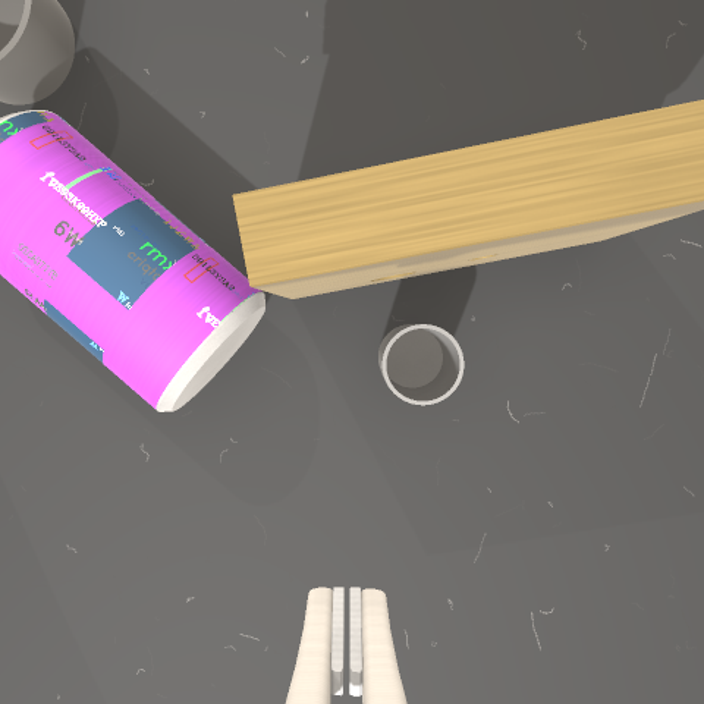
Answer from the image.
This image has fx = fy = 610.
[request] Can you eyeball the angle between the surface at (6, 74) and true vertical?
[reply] Approximately 4°
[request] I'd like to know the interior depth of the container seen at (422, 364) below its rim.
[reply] Approximately 4.2 centimeters
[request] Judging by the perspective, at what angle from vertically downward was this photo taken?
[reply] Approximately 3°
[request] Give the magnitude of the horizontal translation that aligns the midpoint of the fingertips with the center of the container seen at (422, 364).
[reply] Approximately 4.6 centimeters
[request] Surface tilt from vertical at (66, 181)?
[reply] Approximately 56°
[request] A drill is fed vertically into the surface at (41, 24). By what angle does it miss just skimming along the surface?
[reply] Approximately 4°
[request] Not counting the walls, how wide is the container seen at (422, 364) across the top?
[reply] Approximately 2.8 centimeters
